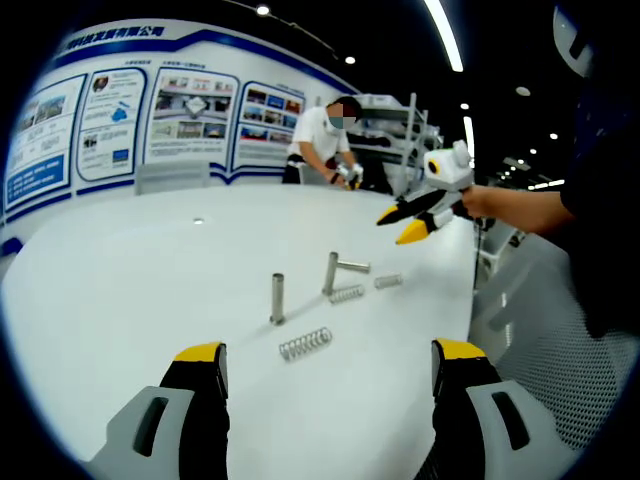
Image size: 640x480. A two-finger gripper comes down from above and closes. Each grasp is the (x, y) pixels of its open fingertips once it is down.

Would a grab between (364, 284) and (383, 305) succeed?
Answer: No

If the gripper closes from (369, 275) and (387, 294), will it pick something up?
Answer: Yes

